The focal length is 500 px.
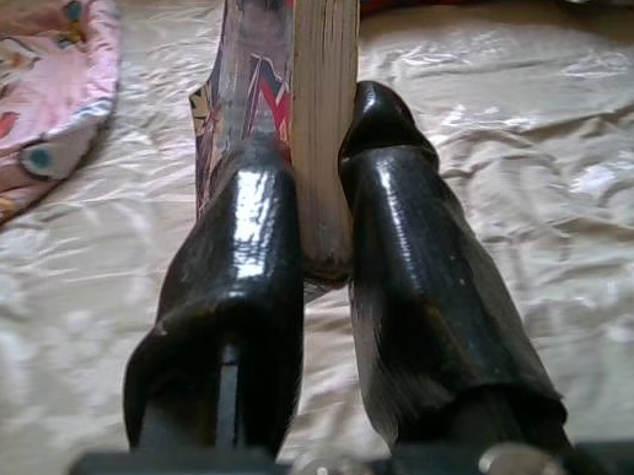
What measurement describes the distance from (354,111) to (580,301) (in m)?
0.545

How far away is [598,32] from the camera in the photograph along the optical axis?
3.126ft

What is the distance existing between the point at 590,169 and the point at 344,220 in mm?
732

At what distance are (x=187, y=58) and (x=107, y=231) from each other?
18.51 inches

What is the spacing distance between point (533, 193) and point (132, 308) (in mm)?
531

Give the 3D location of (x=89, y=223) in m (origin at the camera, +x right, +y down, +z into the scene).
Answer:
(-0.305, -0.018, 0.643)

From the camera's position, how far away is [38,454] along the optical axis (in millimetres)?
441

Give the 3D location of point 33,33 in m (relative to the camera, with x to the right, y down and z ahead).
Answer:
(-0.587, -0.422, 0.971)

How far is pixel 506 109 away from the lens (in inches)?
31.49

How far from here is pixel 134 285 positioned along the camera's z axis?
574 mm

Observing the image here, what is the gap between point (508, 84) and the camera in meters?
0.850

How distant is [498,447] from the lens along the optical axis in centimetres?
6.1

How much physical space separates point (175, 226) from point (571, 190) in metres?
0.535

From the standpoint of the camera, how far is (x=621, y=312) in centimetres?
52.8

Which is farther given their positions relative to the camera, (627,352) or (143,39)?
(143,39)

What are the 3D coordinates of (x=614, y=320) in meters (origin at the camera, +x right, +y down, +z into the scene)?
(0.310, 0.087, 0.521)

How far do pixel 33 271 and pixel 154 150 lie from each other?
0.261 m

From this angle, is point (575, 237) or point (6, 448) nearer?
point (6, 448)

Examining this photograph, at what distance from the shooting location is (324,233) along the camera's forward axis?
80mm

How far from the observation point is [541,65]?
0.883 m

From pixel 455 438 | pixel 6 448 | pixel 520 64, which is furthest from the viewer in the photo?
pixel 520 64

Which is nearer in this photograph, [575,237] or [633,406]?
[633,406]

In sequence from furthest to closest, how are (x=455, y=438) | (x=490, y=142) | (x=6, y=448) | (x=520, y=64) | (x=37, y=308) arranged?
(x=520, y=64), (x=490, y=142), (x=37, y=308), (x=6, y=448), (x=455, y=438)
